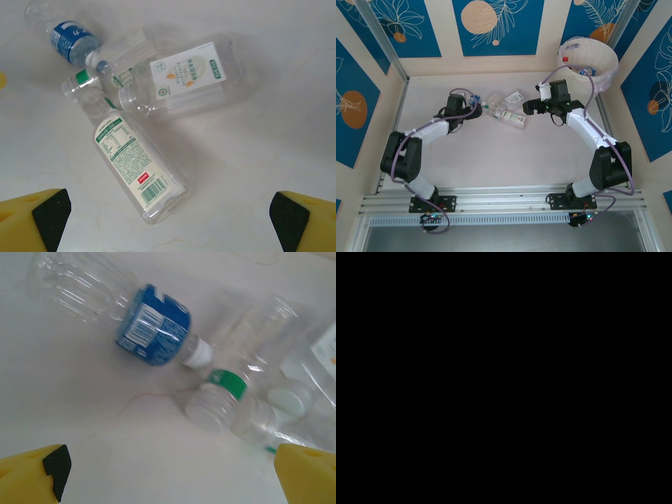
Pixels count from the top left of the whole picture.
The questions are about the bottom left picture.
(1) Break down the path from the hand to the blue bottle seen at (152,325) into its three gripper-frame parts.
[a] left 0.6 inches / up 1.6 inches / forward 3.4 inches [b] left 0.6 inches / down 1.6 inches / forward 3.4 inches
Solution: [a]
